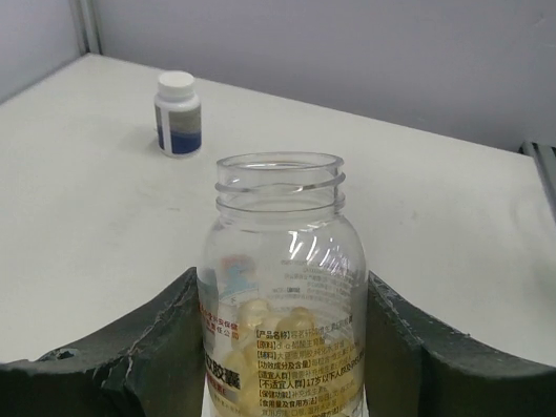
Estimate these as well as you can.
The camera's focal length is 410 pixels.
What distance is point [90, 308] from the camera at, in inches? About 12.9 in from the camera.
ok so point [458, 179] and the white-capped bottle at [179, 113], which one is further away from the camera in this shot It would be point [458, 179].
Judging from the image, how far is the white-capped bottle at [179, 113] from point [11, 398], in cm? roughly 43.2 cm
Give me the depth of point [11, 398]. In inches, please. Somewhere near 1.8 in.
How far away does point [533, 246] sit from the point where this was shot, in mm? The depth is 442 mm.
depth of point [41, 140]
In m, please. It's roughly 0.489 m from the lens.
